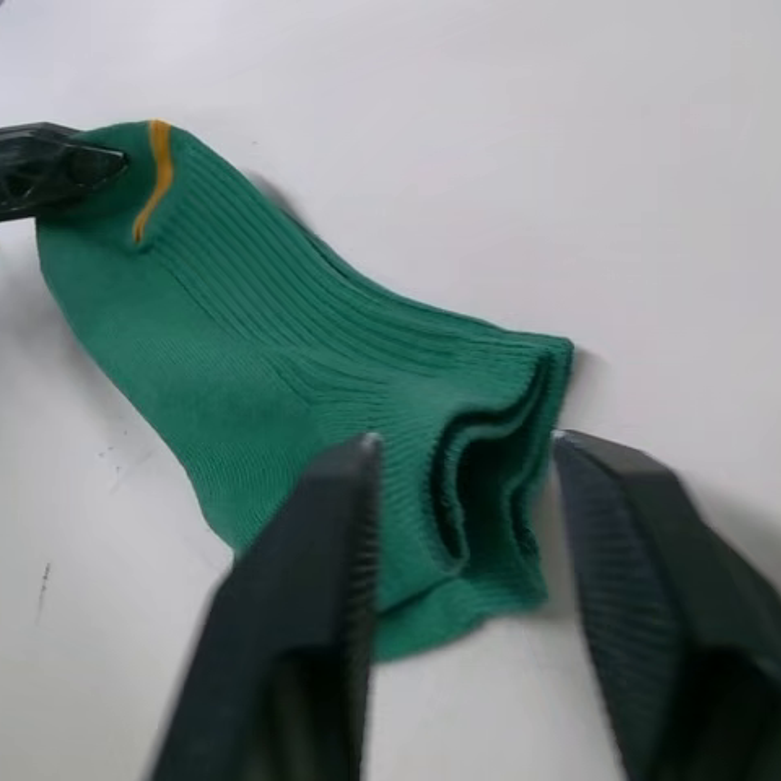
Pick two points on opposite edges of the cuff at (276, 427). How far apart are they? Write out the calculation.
Real size ~ 8.1 cm
Edge pixels: (218, 536), (361, 273)
Size in the image = sqrt((361 - 218)**2 + (536 - 273)**2) = 299 px
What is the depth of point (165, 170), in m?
0.222
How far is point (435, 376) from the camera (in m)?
0.150
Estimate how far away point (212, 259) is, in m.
0.205
